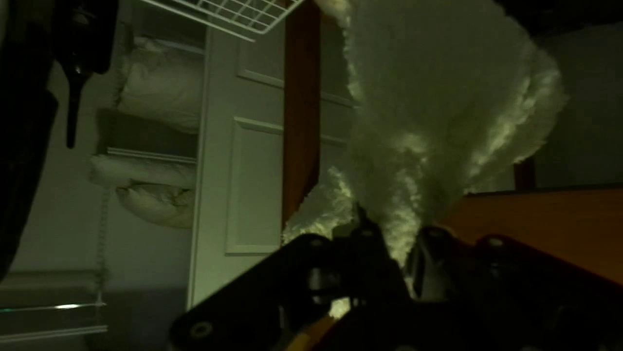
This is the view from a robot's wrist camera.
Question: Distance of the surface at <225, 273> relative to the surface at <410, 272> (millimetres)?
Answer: 1365 mm

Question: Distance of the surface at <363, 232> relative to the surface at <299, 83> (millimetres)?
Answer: 724 mm

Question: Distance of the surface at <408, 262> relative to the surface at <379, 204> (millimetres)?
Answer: 27 mm

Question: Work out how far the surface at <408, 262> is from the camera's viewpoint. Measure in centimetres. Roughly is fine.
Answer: 14 cm

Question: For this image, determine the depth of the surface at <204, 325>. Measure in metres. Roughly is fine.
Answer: 0.08 m

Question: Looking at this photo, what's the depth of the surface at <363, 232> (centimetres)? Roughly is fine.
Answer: 13 cm

